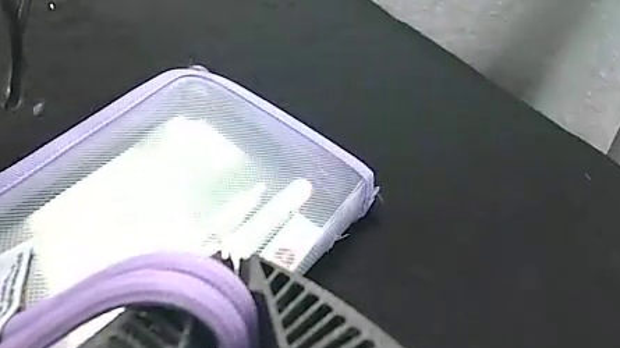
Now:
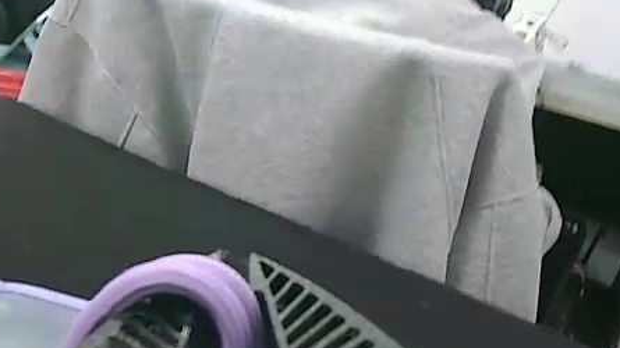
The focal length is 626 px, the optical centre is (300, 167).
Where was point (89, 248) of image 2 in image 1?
[253, 45]
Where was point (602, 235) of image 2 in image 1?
out of view
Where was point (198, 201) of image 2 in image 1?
[362, 17]
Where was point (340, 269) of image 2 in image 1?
[503, 119]
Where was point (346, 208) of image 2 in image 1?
[517, 54]
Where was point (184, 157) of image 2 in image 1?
out of view
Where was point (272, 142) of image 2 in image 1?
out of view
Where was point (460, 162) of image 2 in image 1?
out of view
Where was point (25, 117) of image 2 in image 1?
out of view
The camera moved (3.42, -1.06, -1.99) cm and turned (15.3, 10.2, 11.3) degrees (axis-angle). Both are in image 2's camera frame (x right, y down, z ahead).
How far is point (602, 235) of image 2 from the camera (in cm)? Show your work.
Same point in image 1: out of view, so can't triangulate
Depth: about 155.3 cm
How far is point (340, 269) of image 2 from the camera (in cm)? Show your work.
Same point in image 1: (503, 119)
Lens distortion: small
Corrected for the turn = (503, 119) rotated by (-15.3, -10.2, -11.3) degrees = (390, 258)
Parallax in x = 390 - 340 = 50 px
Pixels from centre = 390 - 300 = 90 px
Depth = (focal length * move right - pixels from centre * move ahead) / parallax = (626 * 3.42 - 90 * (-1.99)) / 50 = (2140.92 - (-179.1)) / 50 = 2320.02 / 50 = 46.4 cm
